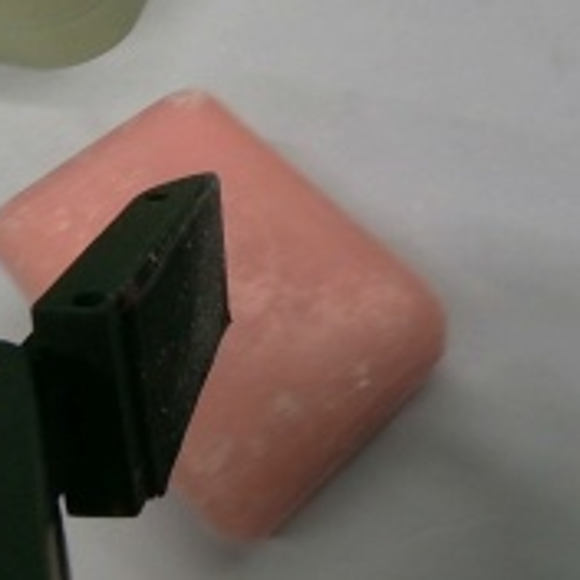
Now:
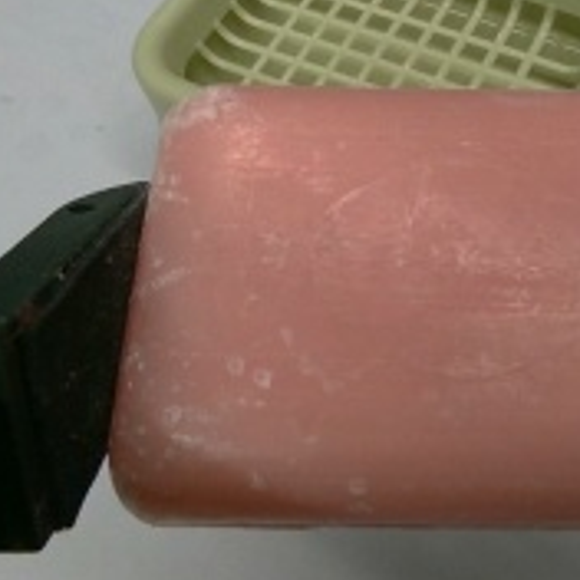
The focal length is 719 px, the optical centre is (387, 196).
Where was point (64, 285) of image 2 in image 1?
on the gripper
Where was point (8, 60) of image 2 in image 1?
out of view
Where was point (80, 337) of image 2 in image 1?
on the gripper
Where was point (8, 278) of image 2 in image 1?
on the gripper
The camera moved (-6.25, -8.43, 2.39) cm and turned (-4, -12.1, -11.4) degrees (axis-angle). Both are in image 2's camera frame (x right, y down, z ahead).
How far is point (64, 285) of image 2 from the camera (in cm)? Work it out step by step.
Same point in image 1: it moves with the camera, so can't triangulate
Depth ≈ 7.1 cm
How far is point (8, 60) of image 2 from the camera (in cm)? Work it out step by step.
Same point in image 1: out of view, so can't triangulate
Depth ≈ 23.5 cm
